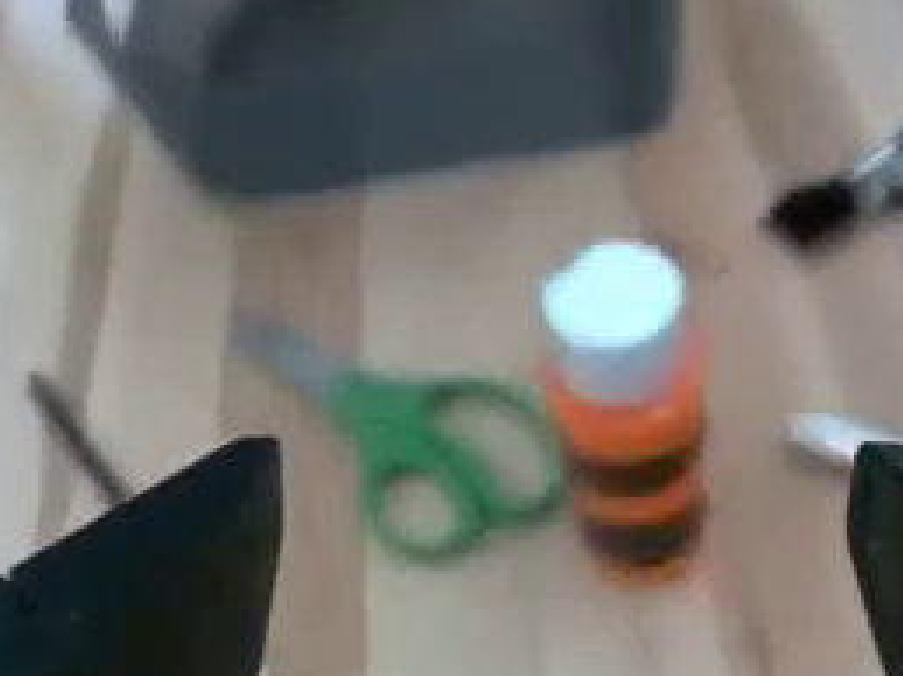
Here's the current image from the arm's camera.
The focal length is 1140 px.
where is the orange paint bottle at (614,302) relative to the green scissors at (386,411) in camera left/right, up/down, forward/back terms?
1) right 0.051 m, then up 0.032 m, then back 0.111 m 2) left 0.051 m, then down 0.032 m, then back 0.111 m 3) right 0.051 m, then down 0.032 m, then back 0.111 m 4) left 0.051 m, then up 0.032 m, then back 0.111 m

1)

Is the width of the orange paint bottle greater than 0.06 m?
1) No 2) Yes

1)

